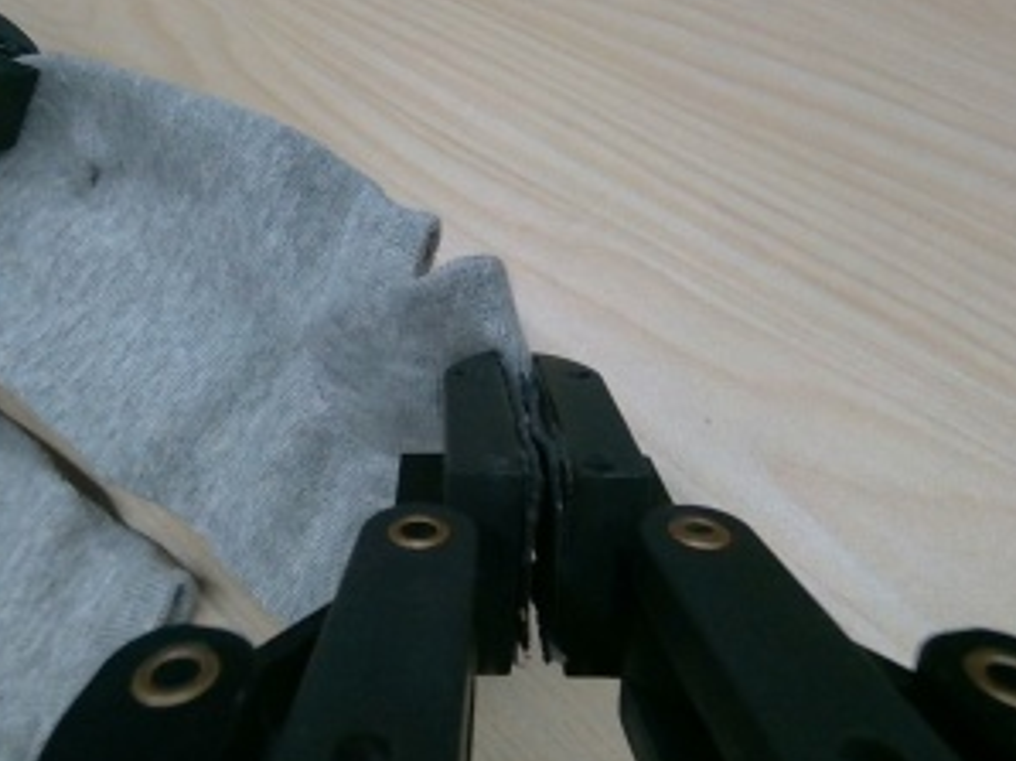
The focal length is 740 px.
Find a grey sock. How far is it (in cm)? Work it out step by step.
Pixel: (168, 271)
Opposite edges: (68, 440), (305, 140)
Span in the image = √((305 - 68)² + (440 - 140)²) = 382 px
Physical span ≈ 7.9 cm
Depth = focal length × physical span / span in the image = 740 × 7.9 / 382 = 15.3 cm
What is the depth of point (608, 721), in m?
0.140
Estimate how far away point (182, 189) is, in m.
0.154
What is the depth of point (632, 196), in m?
0.203
